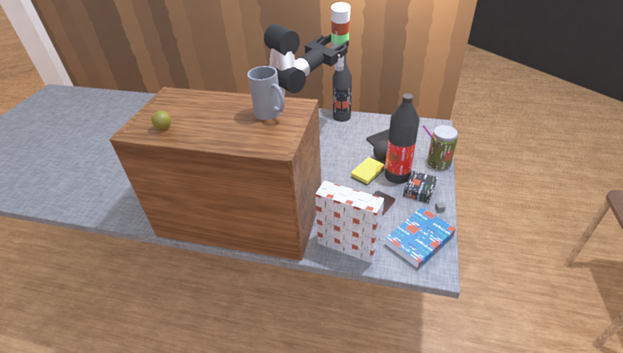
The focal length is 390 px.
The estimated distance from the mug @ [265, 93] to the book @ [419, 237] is 0.585 m.
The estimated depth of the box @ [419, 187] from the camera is 1.243 m.
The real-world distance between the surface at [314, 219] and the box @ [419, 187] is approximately 0.358 m.
